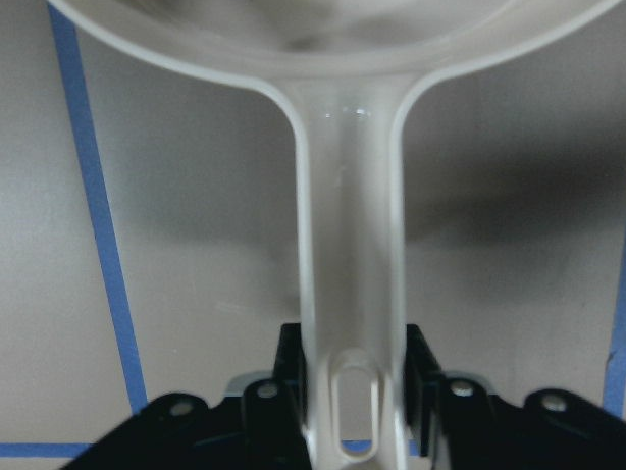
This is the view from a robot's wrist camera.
depth of point x=622, y=279:
21.3 cm
distance camera to point x=414, y=275:
21.8 cm
camera range to point x=235, y=369:
23.8 cm
farther target (point x=46, y=375, point x=480, y=95):
Point x=46, y=375
depth of point x=359, y=431:
21.6 cm
depth to point x=120, y=374:
24.3 cm
true distance point x=235, y=369 to point x=622, y=279:
18.6 cm
